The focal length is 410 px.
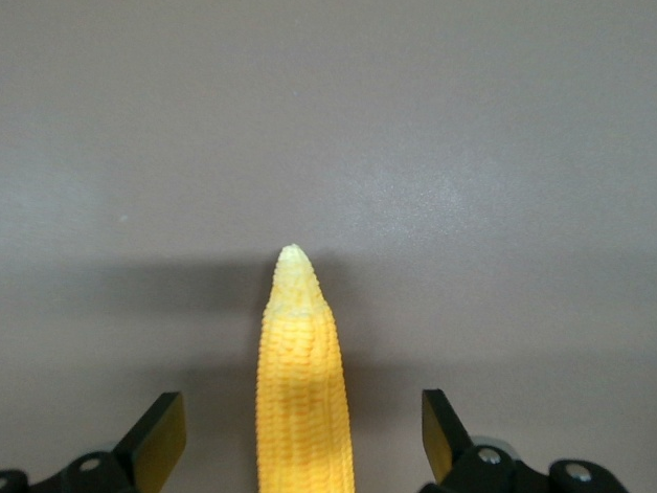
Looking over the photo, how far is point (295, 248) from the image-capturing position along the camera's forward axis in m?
0.213

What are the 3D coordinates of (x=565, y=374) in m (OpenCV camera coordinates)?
(0.134, 0.072, 0.225)

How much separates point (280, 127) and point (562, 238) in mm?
168

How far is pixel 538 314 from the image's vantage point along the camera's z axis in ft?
0.738

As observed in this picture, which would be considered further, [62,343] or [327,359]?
[62,343]

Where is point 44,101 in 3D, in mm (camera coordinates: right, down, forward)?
(-158, -81, 224)

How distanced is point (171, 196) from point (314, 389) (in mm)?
131

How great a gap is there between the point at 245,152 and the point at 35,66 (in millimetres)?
125

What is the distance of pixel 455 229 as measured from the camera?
225mm

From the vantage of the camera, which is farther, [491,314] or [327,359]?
[491,314]

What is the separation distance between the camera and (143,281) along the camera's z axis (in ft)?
0.749

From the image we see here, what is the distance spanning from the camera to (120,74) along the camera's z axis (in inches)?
8.79

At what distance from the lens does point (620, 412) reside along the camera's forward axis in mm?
224

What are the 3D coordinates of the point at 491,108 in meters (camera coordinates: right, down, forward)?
(0.090, -0.076, 0.222)

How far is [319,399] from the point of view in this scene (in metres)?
0.186

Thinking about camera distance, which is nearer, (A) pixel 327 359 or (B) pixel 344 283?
(A) pixel 327 359

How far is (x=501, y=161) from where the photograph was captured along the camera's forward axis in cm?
22.3

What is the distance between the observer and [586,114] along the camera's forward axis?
0.723 feet

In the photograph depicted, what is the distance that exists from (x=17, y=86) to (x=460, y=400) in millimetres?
303

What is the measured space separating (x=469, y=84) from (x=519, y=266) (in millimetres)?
105

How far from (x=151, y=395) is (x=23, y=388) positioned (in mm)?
72
